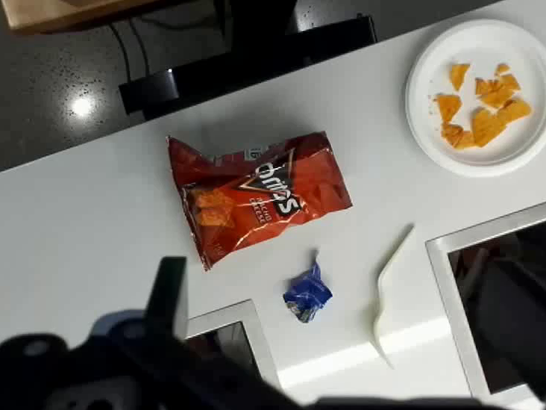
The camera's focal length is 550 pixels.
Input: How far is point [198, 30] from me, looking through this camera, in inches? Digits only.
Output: 56.7
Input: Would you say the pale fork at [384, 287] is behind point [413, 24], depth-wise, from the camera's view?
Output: Nope.
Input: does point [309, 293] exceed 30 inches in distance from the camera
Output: Nope.
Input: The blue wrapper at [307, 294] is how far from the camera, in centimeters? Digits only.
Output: 54.9
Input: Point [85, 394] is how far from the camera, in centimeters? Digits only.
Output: 10.3
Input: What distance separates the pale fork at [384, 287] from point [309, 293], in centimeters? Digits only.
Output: 7.7
